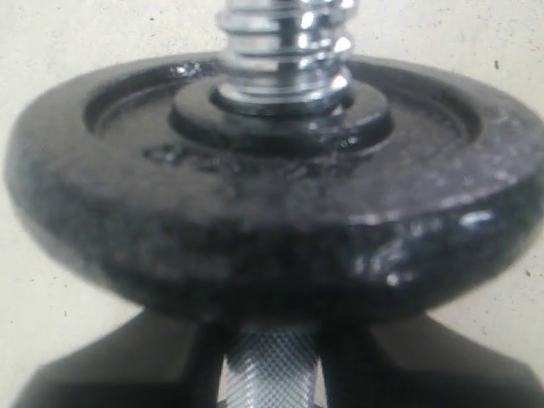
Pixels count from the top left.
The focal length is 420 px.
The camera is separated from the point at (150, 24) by 0.245 m.
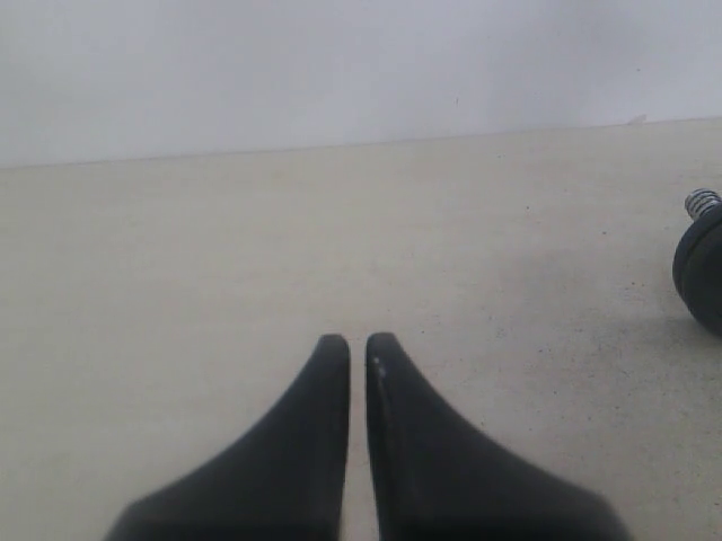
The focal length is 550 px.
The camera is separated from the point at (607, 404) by 0.326 m.
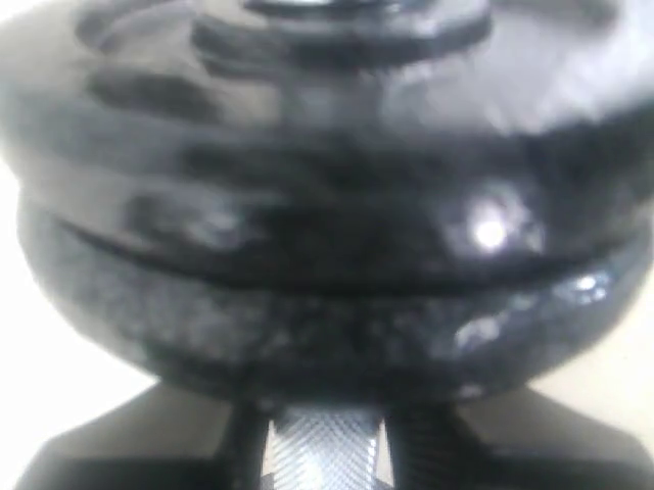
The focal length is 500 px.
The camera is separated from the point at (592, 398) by 0.221 m.
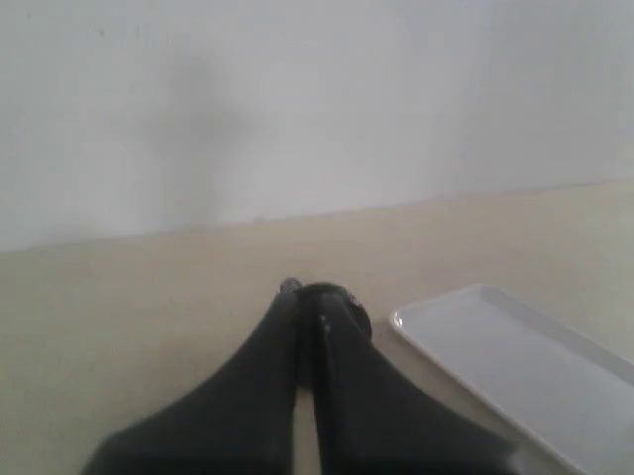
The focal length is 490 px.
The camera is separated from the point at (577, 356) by 0.508 m.
